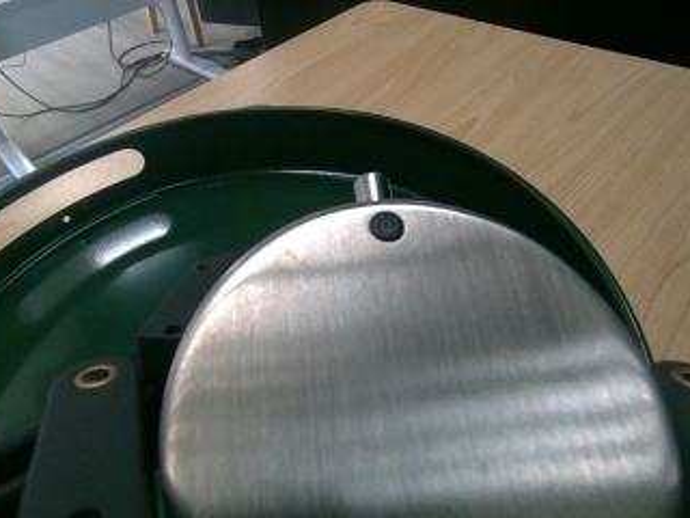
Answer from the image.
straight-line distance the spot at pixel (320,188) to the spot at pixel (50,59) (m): 2.33
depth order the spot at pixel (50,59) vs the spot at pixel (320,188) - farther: spot at pixel (50,59)
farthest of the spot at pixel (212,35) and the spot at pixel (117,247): spot at pixel (212,35)
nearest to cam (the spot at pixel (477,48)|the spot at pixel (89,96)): spot at pixel (477,48)
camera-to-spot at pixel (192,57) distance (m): 1.94
